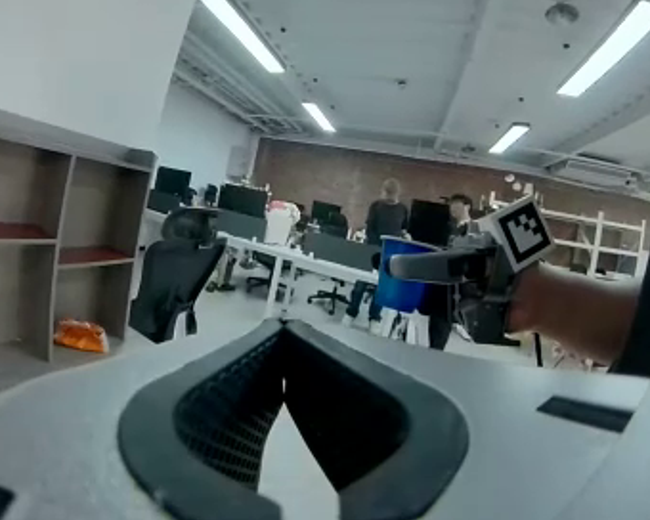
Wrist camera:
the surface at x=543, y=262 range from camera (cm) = 30.0
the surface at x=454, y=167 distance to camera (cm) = 449.9
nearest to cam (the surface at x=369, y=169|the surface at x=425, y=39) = surface at x=425, y=39
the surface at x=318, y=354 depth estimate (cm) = 9.9
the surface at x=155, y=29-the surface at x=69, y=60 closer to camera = surface at x=69, y=60
